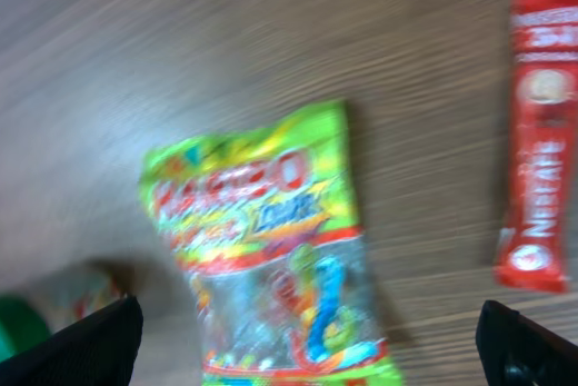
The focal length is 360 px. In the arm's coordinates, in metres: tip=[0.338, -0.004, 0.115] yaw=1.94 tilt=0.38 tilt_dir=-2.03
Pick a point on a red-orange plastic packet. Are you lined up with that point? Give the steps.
Red-orange plastic packet: at (555, 9)
Spot straight below the gripper: (365, 212)
Gap right in the picture ≈ 0.087 m
Gap up in the picture ≈ 0.107 m
Picture right, in the arm's axes = (cos(yaw), sin(yaw)) = (cos(1.94), sin(1.94)) = (-0.361, 0.933)
Picture up, in the arm's axes = (-sin(yaw), cos(yaw)) = (-0.933, -0.361)
Move = gap right × picture right + gap up × picture up = 0.087 × (-0.361, 0.933) + 0.107 × (-0.933, -0.361) = (-0.131, 0.043) m
Goal = tip + move = (0.338, -0.004) + (-0.131, 0.043) = (0.207, 0.039) m
Length of the move = √((-0.131)² + 0.043²) = 0.138 m
Lined up (within 0.02 m)? 0.138 ≥ 0.02, so no
